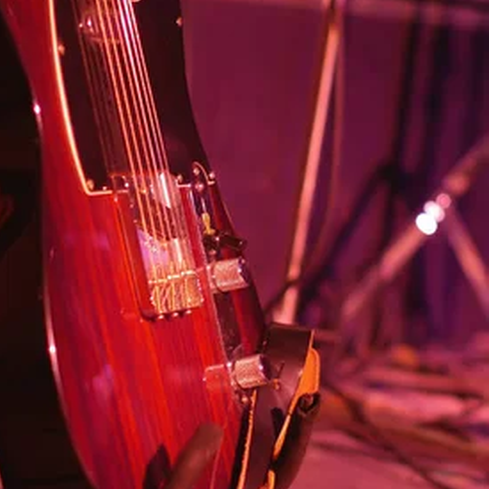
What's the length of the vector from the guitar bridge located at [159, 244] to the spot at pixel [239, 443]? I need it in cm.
14.1 cm
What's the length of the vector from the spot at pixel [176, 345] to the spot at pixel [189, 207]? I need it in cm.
10.0 cm
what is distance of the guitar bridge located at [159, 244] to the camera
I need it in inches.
43.4 in
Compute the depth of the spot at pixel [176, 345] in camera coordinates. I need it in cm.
109.8 cm
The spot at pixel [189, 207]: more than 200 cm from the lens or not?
No
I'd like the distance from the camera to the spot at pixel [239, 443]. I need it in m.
1.154 m
